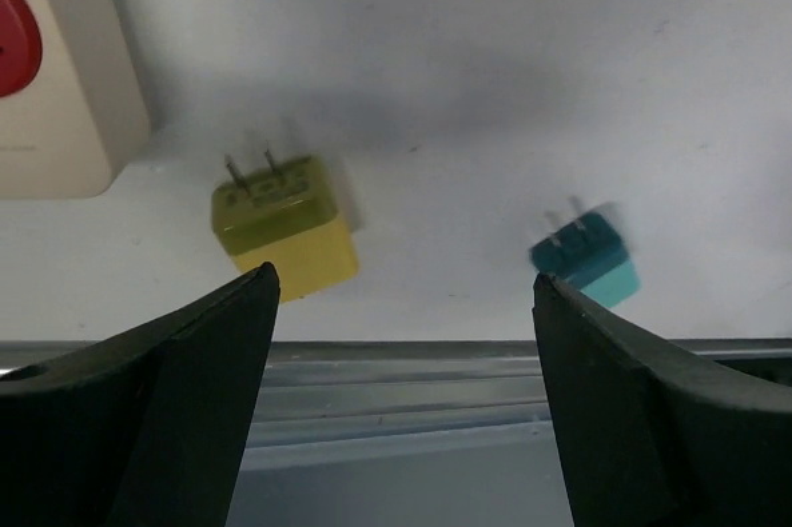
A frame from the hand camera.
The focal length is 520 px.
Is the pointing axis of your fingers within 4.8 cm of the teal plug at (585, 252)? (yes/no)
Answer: no
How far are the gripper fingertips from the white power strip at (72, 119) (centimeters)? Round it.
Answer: 9 cm
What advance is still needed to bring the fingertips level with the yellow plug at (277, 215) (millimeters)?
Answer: 30 mm
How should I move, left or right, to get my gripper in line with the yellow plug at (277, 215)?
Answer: left
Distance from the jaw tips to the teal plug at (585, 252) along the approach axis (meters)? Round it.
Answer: 0.06 m
